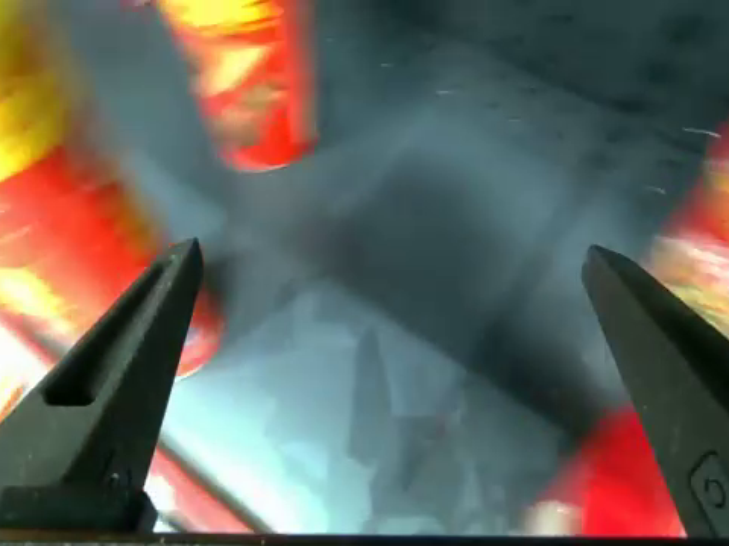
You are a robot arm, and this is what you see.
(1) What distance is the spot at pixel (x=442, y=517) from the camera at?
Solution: 246 millimeters
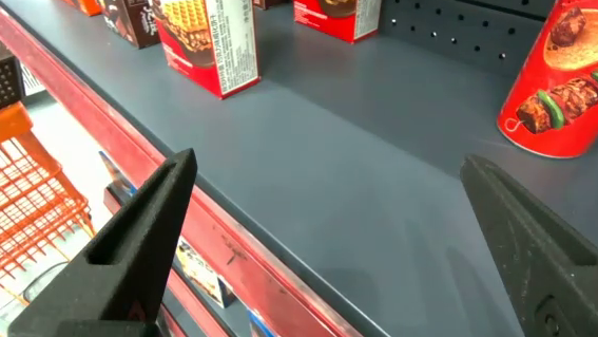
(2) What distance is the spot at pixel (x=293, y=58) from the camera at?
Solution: 378 millimeters
